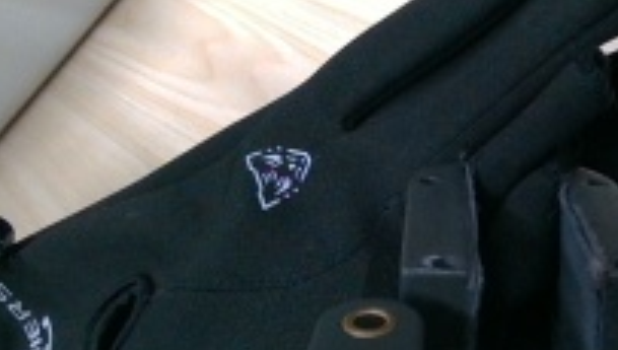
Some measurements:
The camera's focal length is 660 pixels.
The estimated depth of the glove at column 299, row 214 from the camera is 5.3 in.
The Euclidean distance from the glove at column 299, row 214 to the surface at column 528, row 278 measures 2.3 in.
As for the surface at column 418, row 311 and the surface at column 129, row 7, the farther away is the surface at column 129, row 7.
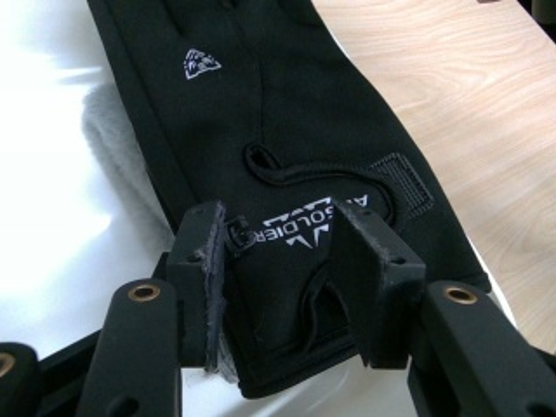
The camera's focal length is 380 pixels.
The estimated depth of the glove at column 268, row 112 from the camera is 5.8 in.
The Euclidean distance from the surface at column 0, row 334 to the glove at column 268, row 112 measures 6.0 in.
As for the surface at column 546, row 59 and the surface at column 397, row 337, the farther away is the surface at column 546, row 59.
